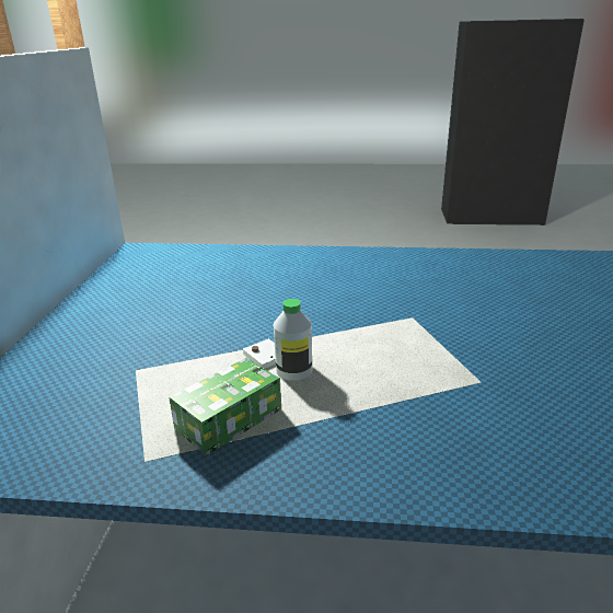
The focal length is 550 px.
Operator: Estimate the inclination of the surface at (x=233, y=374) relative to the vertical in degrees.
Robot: 90
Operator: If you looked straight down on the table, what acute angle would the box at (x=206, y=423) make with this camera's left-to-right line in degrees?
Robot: 45
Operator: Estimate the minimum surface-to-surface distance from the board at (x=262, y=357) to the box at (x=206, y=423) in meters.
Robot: 0.058
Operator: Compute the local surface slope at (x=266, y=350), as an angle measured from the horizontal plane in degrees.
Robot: 1
